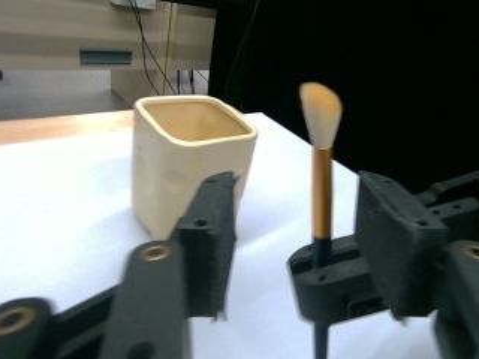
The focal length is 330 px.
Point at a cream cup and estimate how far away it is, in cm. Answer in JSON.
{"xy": [192, 160], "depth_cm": 22.6}
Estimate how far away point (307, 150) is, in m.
0.513
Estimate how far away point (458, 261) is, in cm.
6.1
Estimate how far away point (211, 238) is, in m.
0.071
